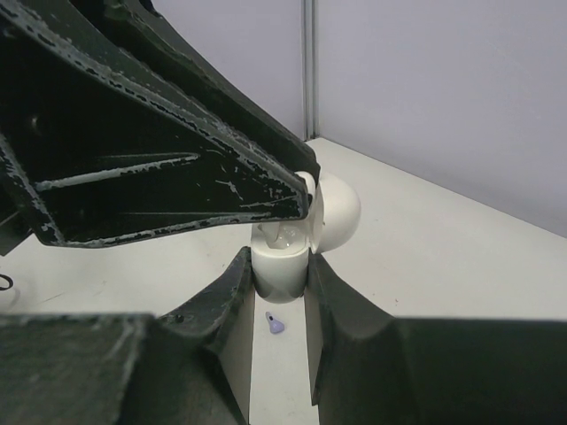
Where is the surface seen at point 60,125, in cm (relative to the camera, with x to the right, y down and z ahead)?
(-6.2, -2.5, 9.5)

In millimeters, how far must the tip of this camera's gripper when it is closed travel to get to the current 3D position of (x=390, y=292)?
320

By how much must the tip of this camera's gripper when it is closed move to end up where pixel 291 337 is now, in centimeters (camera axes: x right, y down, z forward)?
(0.9, 11.8, 23.2)

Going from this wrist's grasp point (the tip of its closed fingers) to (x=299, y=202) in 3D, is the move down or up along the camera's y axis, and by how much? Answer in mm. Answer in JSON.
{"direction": "up", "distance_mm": 21}

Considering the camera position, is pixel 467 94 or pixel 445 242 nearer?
pixel 445 242

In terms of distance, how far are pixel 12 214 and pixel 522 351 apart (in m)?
0.127

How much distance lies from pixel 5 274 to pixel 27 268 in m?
0.026

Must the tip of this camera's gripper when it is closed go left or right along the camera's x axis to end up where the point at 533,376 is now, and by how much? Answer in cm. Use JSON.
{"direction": "right", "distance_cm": 2.4}

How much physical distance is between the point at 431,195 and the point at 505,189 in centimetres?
11.5

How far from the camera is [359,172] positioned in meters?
0.711

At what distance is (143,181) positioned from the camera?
10.6cm

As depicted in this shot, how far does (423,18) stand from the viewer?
23.11 inches

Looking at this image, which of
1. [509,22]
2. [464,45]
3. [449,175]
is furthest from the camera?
[449,175]

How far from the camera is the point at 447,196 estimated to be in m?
0.616

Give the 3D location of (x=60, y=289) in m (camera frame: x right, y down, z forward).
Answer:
(-0.304, 0.101, 0.463)

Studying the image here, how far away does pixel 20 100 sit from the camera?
8.7 centimetres

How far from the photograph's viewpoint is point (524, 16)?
47.2cm

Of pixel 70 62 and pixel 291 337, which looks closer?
pixel 70 62

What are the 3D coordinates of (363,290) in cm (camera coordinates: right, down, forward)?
(9.9, 9.6, 43.3)

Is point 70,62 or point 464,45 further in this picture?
point 464,45

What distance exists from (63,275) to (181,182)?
1.589 ft

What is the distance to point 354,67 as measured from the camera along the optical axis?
2.460ft

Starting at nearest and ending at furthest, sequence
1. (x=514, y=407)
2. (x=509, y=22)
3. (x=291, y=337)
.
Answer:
(x=514, y=407) → (x=291, y=337) → (x=509, y=22)

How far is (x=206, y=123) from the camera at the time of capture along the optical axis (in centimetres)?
9.4

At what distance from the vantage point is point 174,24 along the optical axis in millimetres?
651

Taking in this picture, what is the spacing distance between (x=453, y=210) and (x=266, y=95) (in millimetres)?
502

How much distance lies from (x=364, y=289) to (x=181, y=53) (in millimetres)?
381
